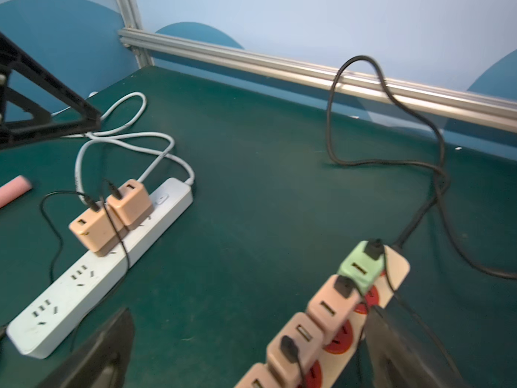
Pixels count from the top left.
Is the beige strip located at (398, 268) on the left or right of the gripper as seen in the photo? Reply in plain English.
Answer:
Pretty sure it's right.
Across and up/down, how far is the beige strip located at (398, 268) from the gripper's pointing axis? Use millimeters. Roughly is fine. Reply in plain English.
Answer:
It's 163 mm right and 110 mm down in the gripper's frame.
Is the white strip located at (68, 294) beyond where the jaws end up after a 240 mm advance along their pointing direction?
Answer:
no
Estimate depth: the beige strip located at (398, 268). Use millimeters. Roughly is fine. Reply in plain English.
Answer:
Looks like 272 mm.
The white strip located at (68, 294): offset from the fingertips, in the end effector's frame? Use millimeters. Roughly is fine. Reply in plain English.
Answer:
In the end effector's own frame, reaching the white strip located at (68, 294) takes a move of 196 mm left, 133 mm down and 128 mm forward.
